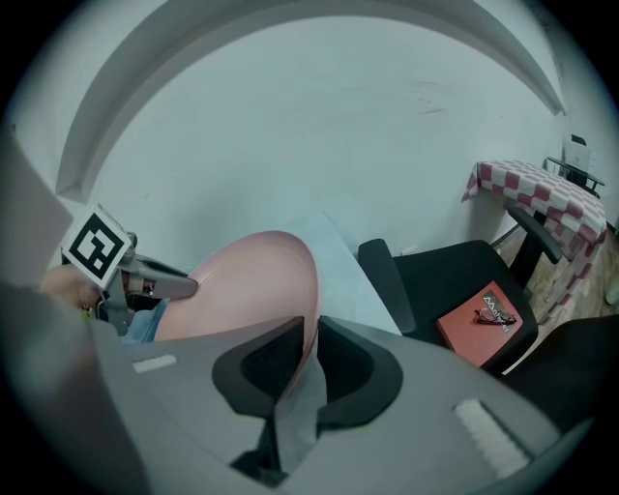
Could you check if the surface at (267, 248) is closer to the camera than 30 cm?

yes

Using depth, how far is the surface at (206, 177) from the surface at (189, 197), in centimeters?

10.1 cm

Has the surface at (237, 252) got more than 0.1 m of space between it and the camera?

yes

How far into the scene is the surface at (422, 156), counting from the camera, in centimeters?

38.3 cm

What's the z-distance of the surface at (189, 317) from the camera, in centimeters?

16.2 cm

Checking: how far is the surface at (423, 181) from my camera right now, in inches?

16.9 in

